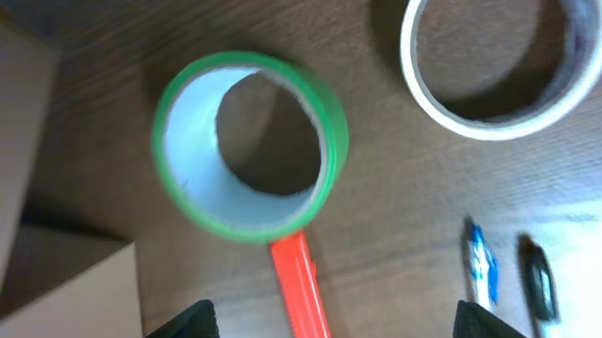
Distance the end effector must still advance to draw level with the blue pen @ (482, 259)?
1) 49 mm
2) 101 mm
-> 2
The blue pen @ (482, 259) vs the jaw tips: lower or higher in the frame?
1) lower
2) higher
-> 2
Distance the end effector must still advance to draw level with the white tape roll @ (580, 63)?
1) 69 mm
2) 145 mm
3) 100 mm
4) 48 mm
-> 3
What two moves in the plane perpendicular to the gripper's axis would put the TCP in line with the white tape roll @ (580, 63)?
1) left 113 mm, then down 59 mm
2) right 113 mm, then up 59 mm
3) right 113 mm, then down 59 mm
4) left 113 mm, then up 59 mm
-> 2
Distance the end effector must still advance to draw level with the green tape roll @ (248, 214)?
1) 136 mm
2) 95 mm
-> 2
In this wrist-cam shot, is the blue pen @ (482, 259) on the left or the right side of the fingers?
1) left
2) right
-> 2
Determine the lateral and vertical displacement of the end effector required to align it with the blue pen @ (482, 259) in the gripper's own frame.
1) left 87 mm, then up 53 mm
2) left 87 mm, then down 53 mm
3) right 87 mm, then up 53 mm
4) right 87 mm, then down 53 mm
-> 4
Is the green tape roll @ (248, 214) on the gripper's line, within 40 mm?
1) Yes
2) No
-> 2
